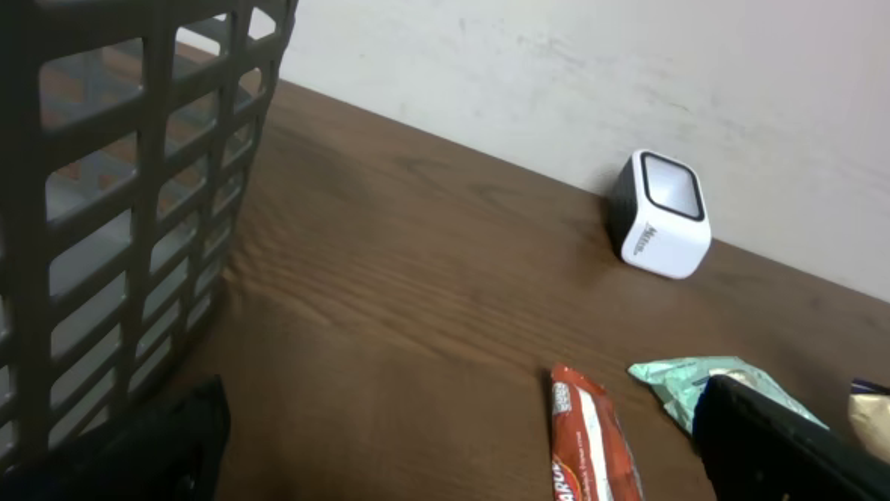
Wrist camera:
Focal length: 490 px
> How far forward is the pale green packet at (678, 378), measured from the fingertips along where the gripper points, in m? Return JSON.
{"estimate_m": 0.205}
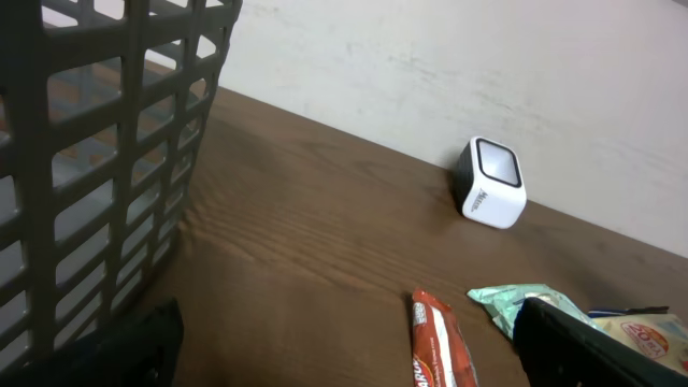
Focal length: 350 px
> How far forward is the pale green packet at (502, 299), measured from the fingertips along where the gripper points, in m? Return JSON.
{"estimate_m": 0.205}
